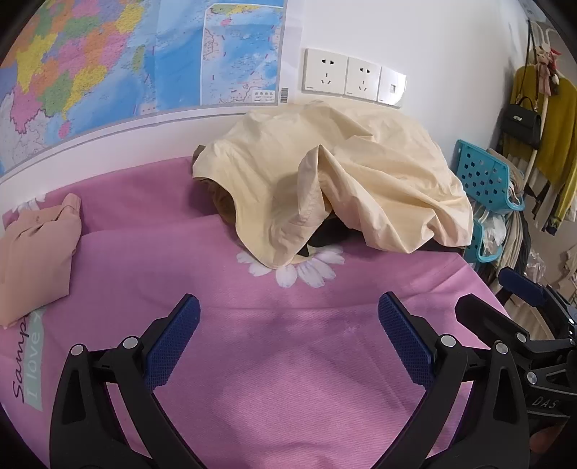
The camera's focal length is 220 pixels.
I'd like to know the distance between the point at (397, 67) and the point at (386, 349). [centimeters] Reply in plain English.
57.9 cm or so.
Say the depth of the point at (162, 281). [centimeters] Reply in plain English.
I'd say 18.6 cm.
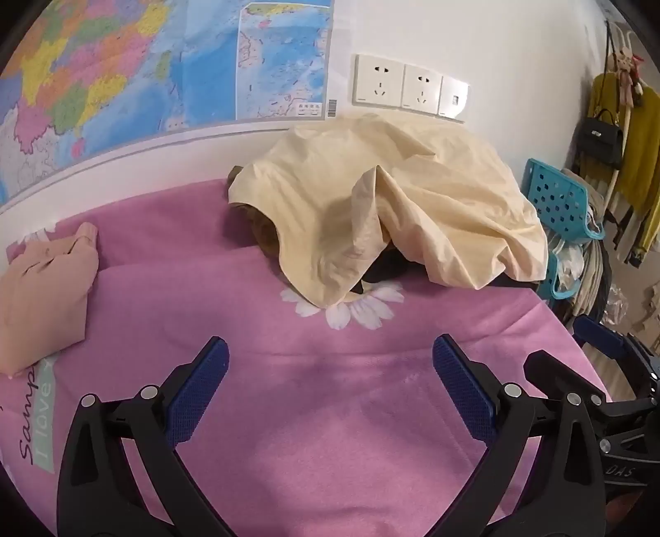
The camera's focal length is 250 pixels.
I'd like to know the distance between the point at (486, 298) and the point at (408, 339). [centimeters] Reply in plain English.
11.7 cm or so.
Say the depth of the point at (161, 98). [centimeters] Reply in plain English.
I'd say 23.8 cm.
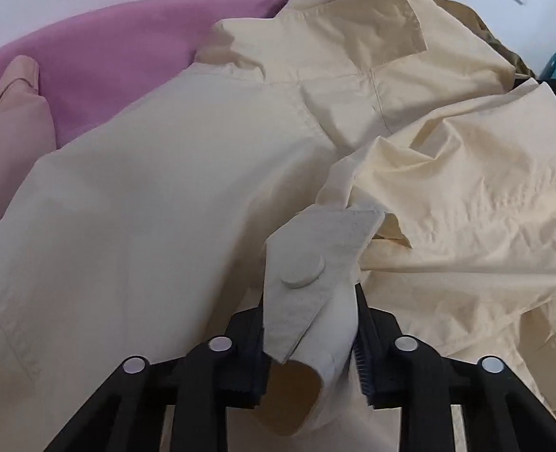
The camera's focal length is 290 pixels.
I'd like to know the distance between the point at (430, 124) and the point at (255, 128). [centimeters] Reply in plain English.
12.1 cm or so.
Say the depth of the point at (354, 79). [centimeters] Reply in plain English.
I'd say 19.1 cm.
